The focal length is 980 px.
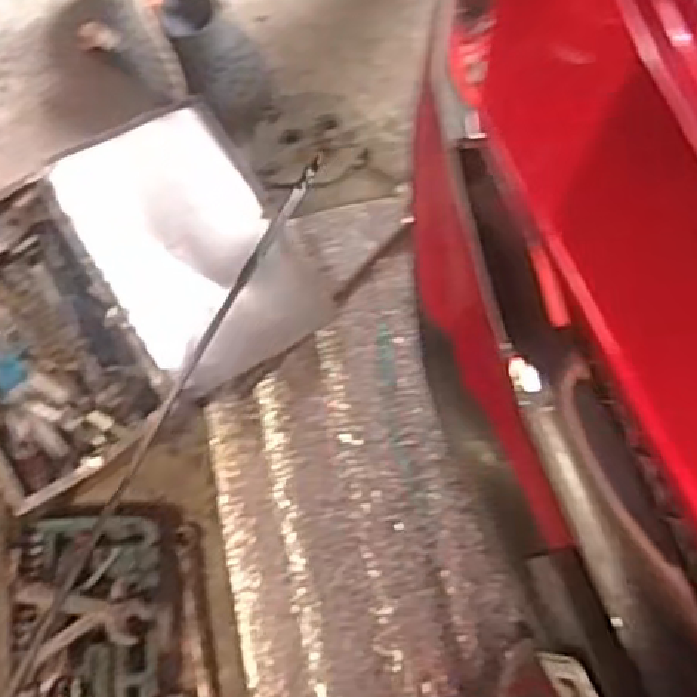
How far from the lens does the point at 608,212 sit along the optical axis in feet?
1.446

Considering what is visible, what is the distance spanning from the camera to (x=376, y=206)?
1401 millimetres

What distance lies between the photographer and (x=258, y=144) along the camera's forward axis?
1.411m

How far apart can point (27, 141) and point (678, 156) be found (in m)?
1.206

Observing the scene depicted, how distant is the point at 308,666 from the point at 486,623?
0.751 ft

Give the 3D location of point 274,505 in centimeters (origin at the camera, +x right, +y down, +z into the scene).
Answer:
(-9.9, 19.9, 134.0)

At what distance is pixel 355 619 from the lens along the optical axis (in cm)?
130.5

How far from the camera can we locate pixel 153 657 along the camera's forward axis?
1303mm

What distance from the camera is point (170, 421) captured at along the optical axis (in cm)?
132.6

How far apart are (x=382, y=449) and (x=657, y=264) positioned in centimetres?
92.6

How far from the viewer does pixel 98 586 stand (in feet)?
4.215

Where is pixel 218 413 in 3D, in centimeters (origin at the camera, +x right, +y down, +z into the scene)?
(-17.8, 8.2, 135.6)

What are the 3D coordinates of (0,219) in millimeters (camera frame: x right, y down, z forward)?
(-491, -185, 1354)

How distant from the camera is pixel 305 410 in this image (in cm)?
135.7

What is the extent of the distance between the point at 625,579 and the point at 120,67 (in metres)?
1.013

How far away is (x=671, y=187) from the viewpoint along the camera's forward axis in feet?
1.404

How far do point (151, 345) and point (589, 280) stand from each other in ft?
2.970
